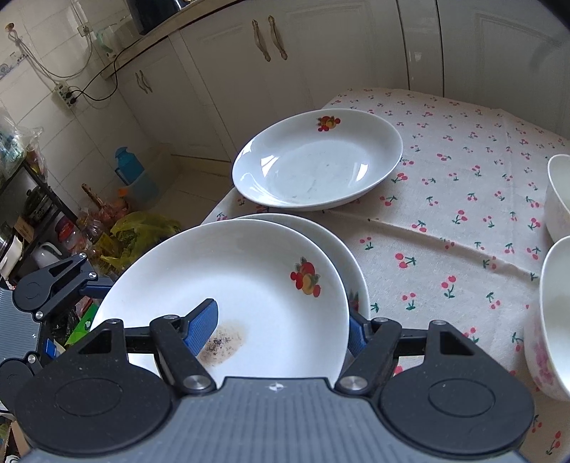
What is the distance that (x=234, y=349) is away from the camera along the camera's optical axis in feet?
0.48

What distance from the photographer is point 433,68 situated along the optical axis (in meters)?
0.41

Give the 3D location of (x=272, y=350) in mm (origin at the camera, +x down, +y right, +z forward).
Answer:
(60, -2, 141)

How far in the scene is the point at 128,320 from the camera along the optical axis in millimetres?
159

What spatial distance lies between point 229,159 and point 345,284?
3.802ft

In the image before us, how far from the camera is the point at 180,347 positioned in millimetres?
72

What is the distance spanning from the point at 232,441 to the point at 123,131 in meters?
1.76

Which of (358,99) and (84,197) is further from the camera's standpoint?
(84,197)

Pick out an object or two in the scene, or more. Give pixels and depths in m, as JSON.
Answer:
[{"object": "table", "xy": [444, 220], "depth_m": 0.193}, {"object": "white deep plate", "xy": [317, 159], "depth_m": 0.292}]

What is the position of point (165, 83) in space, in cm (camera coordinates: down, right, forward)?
(-73.1, -50.2, 96.6)

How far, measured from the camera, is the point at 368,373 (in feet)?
0.20

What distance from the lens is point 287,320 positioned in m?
0.15

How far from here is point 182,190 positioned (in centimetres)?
141.7

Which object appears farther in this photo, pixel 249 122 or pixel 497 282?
pixel 249 122

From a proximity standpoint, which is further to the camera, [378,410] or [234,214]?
[234,214]

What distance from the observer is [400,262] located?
0.19 meters

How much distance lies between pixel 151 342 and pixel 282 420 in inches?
2.39

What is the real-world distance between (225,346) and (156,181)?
1484 millimetres
